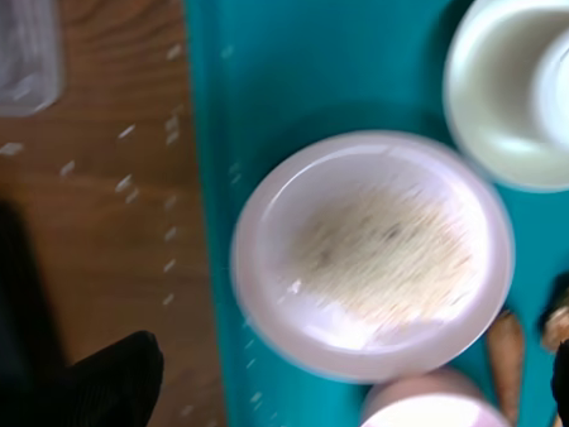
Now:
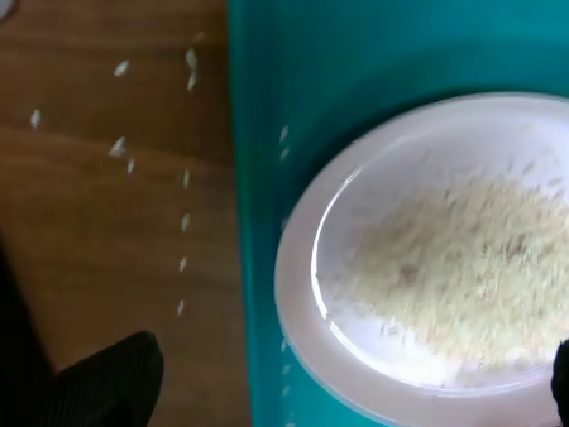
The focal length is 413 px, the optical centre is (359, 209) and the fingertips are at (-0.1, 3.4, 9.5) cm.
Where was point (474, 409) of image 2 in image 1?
[390, 361]
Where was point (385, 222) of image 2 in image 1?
[304, 222]
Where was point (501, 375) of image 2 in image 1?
[405, 332]
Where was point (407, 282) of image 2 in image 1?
[325, 263]
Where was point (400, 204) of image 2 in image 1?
[313, 209]
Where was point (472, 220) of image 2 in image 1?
[362, 216]
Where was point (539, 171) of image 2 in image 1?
[401, 180]
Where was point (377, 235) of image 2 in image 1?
[301, 232]
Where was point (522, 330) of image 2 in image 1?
[411, 293]
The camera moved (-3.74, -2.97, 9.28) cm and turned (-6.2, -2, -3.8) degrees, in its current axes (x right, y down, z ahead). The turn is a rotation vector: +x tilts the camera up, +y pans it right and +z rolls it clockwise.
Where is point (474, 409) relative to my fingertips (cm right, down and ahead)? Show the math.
Match in image 1: (390, 361)
Lens distortion: small
Without the rotation = (390, 361) rotated by (6.2, 2, 3.8) degrees = (395, 314)
Parallax in y = 314 − 409 = -95 px
Pixels from centre = 314 − 209 = 105 px
Depth = (focal length × move down − pixels from centre × move ahead) / parallax = (413 × (-2.97) − 105 × 9.28) / (-95) = (-1226.61 − 974.4) / (-95) = -2201.01 / (-95) = 23.2 cm
Right of the camera ≈ 6.6 cm
Down from the camera ≈ 11.4 cm
From the fingertips = (right, down, depth) − fingertips = (6.6, 11.4, 23.2) − (-0.1, 3.4, 9.5) = (6.7, 8.0, 13.7) cm
If I closed now, would that point be between the fingertips? no
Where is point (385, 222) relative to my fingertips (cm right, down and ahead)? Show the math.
Match in image 1: (304, 222)
Lens distortion: small
Without the rotation = (304, 222) rotated by (6.2, 2, 3.8) degrees = (319, 174)
Parallax in x = 319 − 385 = -66 px
Pixels from centre = 319 − 359 = -40 px
Depth = (focal length × move right − pixels from centre × move ahead) / parallax = (413 × (-3.74) − (-40) × 9.28) / (-66) = (-1544.62 − (-371.2)) / (-66) = -1173.42 / (-66) = 17.8 cm
Right of the camera = (x − centre x) × depth / focal length = (385 − 359) × 17.8 / 413 = 1.1 cm
Down from the camera = (y − centre y) × depth / focal length = (222 − 209) × 17.8 / 413 = 0.6 cm
From the fingertips = (right, down, depth) − fingertips = (1.1, 0.6, 17.8) − (-0.1, 3.4, 9.5) = (1.2, -2.8, 8.3) cm
If I closed now, would that point be between the fingertips? no
